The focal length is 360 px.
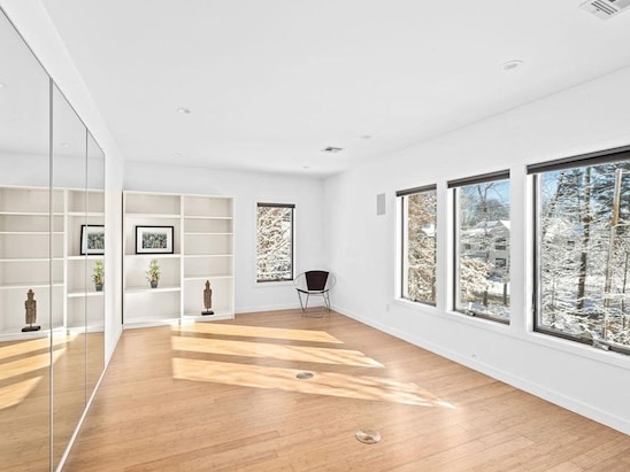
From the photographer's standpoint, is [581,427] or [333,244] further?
[333,244]

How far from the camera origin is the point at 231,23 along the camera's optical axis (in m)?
2.08

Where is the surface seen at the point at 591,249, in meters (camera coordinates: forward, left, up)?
(2.94, -2.24, -0.11)

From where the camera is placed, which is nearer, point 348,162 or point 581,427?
point 581,427

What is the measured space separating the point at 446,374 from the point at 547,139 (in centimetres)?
240

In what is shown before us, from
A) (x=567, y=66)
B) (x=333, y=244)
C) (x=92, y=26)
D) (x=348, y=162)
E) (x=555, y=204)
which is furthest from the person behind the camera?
(x=333, y=244)

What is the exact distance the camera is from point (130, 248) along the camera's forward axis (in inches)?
218

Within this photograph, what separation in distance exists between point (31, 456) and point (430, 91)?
348cm

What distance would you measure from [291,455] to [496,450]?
1.35m

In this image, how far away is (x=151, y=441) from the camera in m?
2.45

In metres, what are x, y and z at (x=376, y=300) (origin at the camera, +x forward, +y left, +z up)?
(5.50, -0.94, -0.98)

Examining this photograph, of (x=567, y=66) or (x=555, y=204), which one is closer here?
(x=567, y=66)

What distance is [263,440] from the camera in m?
2.48

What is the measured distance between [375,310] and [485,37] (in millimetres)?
4064

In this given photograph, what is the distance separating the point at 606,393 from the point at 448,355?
5.11 ft

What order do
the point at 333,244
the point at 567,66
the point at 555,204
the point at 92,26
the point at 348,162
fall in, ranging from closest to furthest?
the point at 92,26, the point at 567,66, the point at 555,204, the point at 348,162, the point at 333,244

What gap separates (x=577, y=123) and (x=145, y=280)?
5.76 meters

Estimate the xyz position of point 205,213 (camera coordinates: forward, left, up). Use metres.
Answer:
(6.18, 1.89, 0.40)

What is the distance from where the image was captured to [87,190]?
8.67 ft

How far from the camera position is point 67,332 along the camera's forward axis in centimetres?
217

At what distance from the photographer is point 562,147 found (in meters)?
3.01

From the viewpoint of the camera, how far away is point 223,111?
3.48 m

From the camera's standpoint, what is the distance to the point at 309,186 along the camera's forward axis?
7.08m
